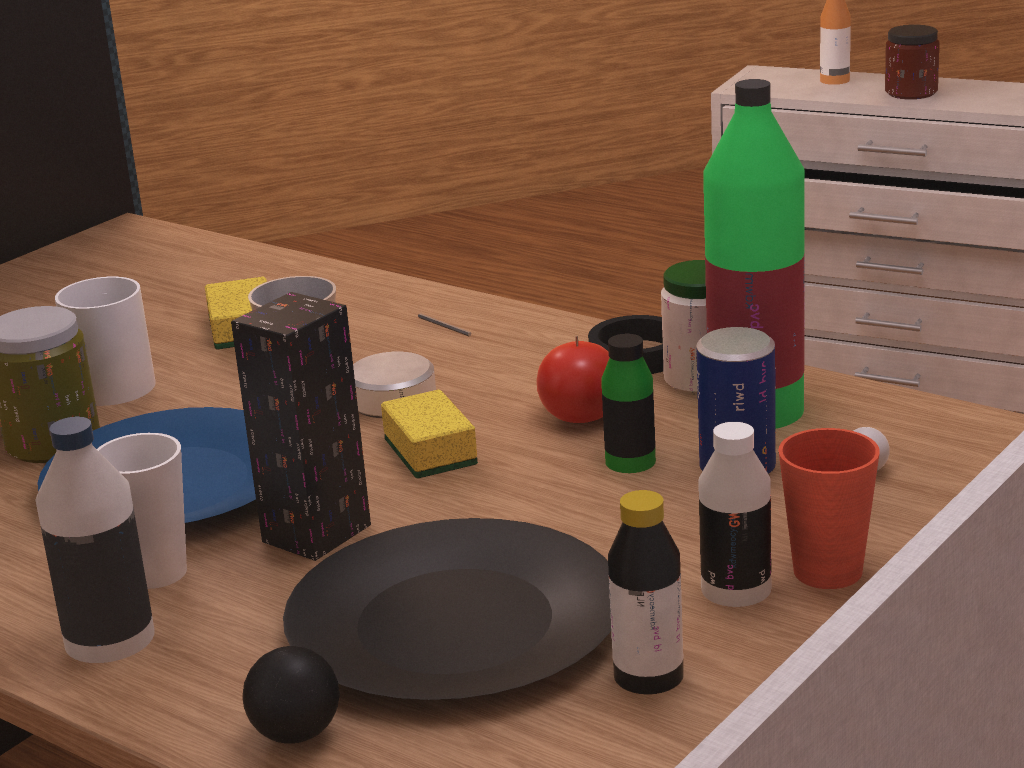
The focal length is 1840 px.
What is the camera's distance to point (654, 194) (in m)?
4.166

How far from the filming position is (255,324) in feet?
4.738

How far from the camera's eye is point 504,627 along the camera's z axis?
1.388 metres

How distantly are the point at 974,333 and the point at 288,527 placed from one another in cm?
177.0

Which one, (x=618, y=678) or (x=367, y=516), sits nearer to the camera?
(x=618, y=678)

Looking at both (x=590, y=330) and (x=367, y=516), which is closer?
(x=367, y=516)

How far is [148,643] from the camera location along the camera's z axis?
1407 millimetres

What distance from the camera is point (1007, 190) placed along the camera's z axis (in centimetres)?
301.7

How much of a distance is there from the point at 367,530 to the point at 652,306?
2.081m

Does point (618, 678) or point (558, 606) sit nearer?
point (618, 678)

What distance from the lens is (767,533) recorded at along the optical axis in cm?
138.8

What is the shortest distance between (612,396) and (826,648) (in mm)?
500

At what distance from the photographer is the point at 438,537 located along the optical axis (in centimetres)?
149.8

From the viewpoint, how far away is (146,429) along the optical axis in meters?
1.721

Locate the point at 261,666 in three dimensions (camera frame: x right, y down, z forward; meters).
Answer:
(-0.171, 0.193, 1.256)

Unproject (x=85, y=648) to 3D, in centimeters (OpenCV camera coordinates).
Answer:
(-32.1, 19.9, 138.4)

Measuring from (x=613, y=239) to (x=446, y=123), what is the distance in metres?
0.477
